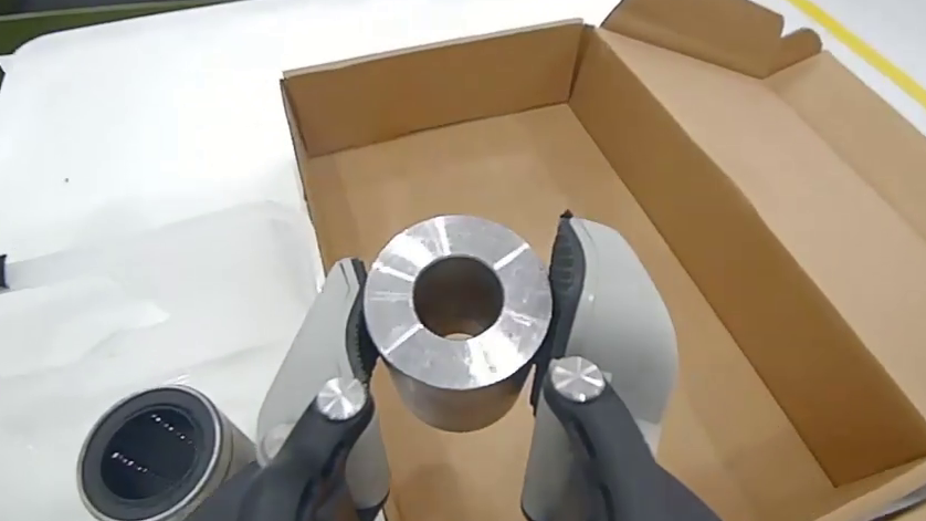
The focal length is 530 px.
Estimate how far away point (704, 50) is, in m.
0.402
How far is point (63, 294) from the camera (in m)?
0.208
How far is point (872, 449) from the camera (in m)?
0.220
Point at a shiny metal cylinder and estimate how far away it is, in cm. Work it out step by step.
Location: (464, 367)
Edges: (383, 358), (546, 278)
Size in pixels = √((546 - 383)² + (358 - 278)²) = 182 px
Actual size ≈ 3.8 cm
Distance from the camera = focal length × actual size / size in pixels = 530 × 3.8 / 182 = 11.1 cm
